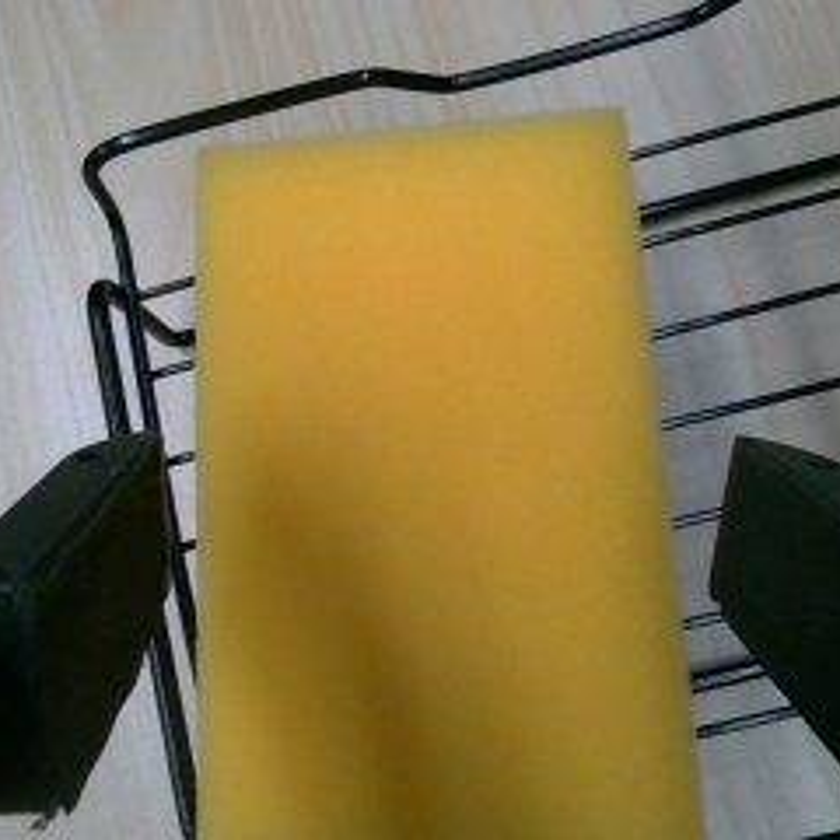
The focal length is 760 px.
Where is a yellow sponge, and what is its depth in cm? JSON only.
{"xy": [442, 680], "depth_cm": 10.3}
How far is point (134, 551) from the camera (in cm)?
8.2
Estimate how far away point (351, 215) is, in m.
0.118
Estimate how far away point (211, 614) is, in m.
0.107
